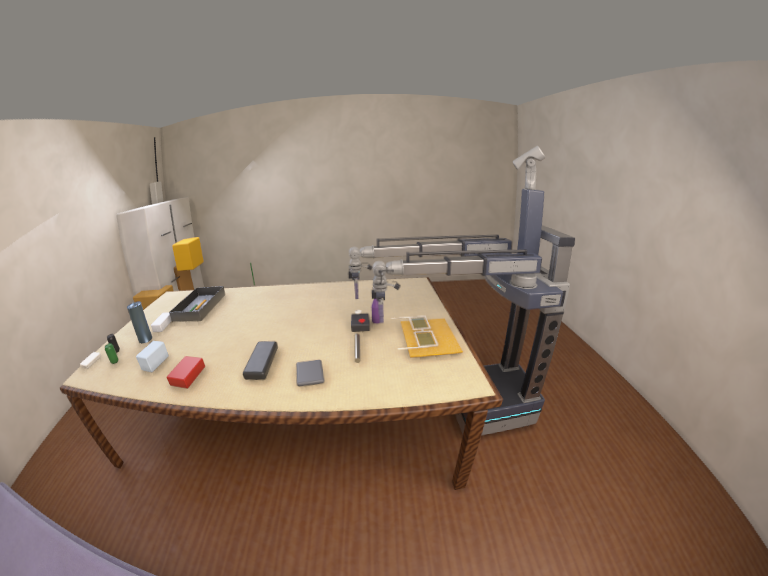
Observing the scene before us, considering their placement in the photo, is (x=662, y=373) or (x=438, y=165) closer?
(x=662, y=373)

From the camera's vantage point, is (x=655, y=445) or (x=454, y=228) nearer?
(x=655, y=445)

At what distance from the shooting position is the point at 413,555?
3.546 ft

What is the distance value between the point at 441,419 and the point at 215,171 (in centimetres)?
412.3

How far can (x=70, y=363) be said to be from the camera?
69.93 inches

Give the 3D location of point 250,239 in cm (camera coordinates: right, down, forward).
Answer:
(-191.3, -69.5, 404.4)

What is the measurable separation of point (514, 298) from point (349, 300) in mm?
1167

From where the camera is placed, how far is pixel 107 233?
8.032 feet

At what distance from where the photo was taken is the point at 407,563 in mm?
1040

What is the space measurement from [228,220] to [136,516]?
12.445ft

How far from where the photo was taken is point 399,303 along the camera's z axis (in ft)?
6.928

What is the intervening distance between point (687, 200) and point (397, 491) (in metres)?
2.784

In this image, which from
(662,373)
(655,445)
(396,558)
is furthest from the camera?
(662,373)

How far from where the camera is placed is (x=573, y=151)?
265.0 cm

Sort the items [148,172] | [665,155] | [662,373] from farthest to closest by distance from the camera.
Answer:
1. [148,172]
2. [662,373]
3. [665,155]

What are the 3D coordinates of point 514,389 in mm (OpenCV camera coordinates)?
(889, 692, 1868)

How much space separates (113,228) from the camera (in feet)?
8.368

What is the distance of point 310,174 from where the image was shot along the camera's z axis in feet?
12.458

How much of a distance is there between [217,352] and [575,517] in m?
2.248

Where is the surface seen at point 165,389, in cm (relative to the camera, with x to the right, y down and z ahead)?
(-109.4, 50.8, 119.3)

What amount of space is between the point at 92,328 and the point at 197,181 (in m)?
2.490

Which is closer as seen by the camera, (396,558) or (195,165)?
(396,558)

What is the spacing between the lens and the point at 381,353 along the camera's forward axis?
1549 mm
